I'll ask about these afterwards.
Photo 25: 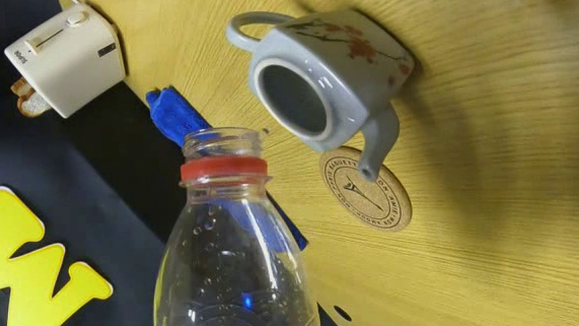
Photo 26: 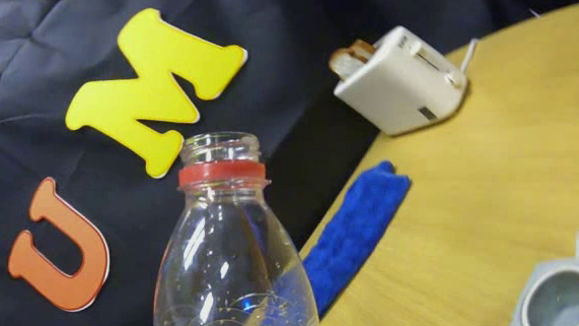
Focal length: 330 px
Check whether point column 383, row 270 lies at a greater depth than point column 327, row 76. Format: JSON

{"answer": false}

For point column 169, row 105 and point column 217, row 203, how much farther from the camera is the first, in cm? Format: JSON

{"answer_cm": 51.0}

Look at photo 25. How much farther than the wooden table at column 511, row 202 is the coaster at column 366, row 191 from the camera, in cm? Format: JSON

{"answer_cm": 11.3}

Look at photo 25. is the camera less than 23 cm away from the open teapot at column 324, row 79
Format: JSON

{"answer": true}

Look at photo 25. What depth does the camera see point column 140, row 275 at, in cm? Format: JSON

{"answer_cm": 56.4}

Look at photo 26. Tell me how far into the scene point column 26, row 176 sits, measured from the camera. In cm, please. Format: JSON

{"answer_cm": 56.0}

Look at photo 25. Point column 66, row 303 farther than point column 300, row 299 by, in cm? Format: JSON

{"answer_cm": 39.5}

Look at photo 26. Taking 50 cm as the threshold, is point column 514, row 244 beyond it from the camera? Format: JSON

{"answer": false}

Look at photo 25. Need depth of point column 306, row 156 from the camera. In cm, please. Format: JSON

{"answer_cm": 32.5}

